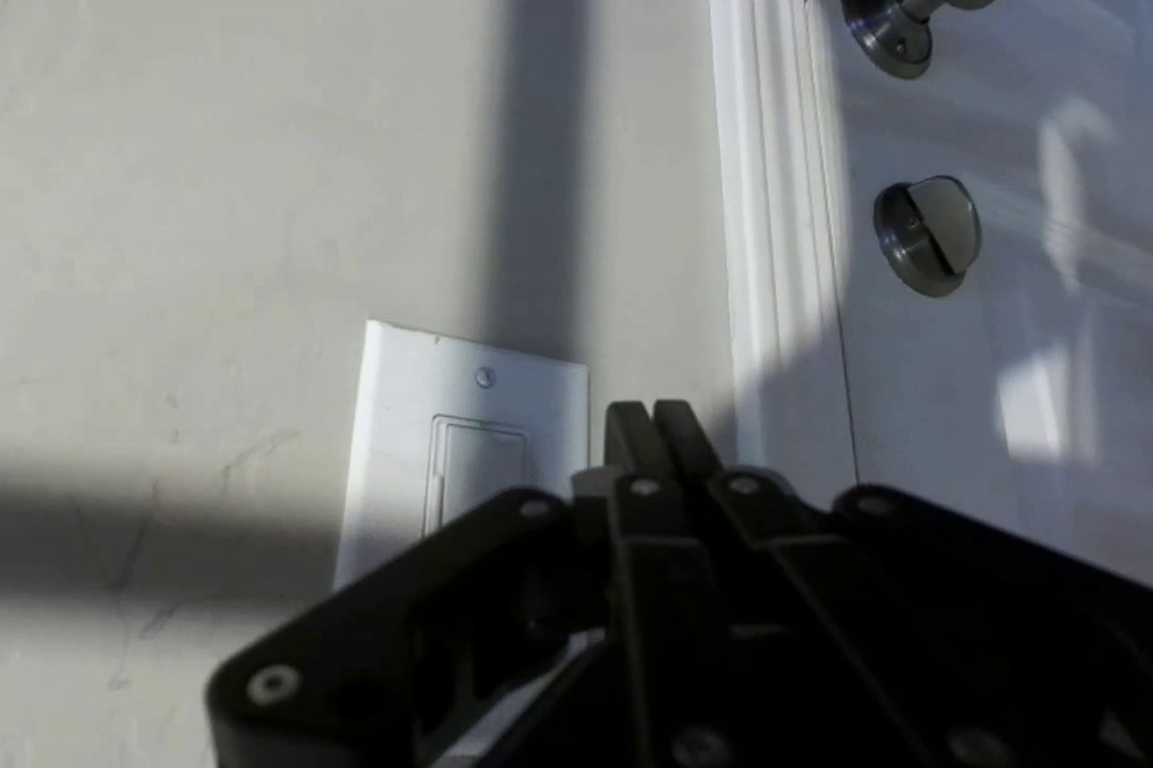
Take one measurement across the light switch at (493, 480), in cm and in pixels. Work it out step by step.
Physical size ≈ 3.5 cm
Edge pixels: (430, 474), (533, 485)
Size in the image = √((533 - 430)² + (485 - 474)²) = 104 px
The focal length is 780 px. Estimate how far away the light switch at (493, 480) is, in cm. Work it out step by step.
Depth = focal length · physical size / size in the image = 780 · 3.5 / 104 = 26.2 cm
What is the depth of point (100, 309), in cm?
22.4
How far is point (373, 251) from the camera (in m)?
0.27
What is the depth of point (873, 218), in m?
0.41
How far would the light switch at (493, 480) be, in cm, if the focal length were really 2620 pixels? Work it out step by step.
Depth = focal length · physical size / size in the image = 2620 · 3.5 / 104 = 88.2 cm
